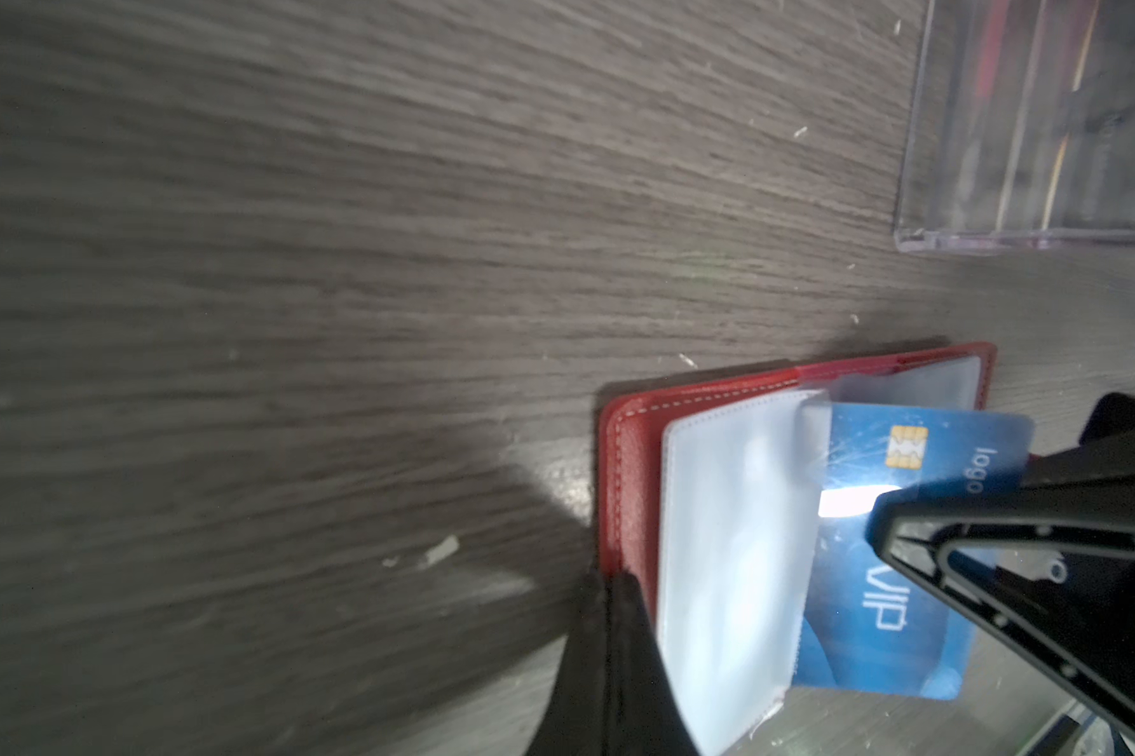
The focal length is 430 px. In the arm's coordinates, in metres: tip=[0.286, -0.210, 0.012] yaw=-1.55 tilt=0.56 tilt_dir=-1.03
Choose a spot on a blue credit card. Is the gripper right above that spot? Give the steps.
Blue credit card: at (905, 587)
Going straight down, the gripper lands at: (589, 598)
Gap right in the picture ≈ 0.088 m
Gap up in the picture ≈ -0.015 m, ignoring height (the point only appears above the landing spot because of the viewpoint)
Picture right, in the arm's axes = (cos(yaw), sin(yaw)) = (cos(-1.55), sin(-1.55)) = (0.021, -1.000)
Picture up, in the arm's axes = (-sin(yaw), cos(yaw)) = (1.000, 0.021)
Move = gap right × picture right + gap up × picture up = 0.088 × (0.021, -1.000) + (-0.015) × (1.000, 0.021) = (-0.013, -0.088) m
Goal = tip + move = (0.286, -0.210) + (-0.013, -0.088) = (0.273, -0.298) m
Length of the move = √((-0.013)² + (-0.088)²) = 0.089 m
Lined up (within 0.02 m)? 0.089 ≥ 0.02, so no
